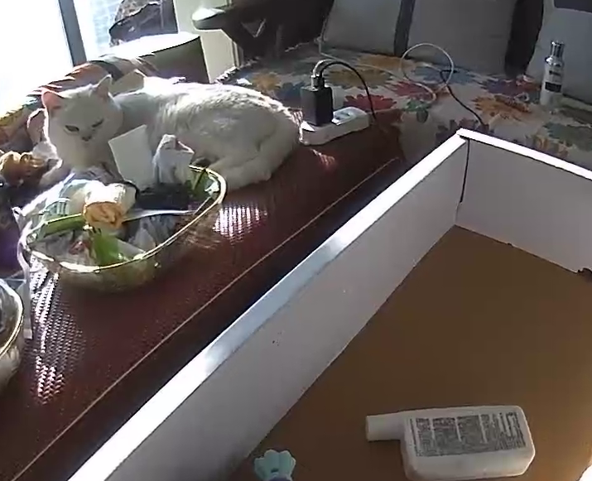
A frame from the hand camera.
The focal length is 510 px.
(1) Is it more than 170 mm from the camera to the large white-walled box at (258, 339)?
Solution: Yes
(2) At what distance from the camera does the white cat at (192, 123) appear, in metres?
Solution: 0.790 m
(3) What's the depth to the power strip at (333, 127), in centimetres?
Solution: 85.9 cm
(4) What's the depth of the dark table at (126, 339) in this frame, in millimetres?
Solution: 497 mm
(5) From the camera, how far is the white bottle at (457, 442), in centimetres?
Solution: 28.1 cm
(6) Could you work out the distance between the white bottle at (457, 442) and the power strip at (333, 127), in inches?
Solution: 25.9 in
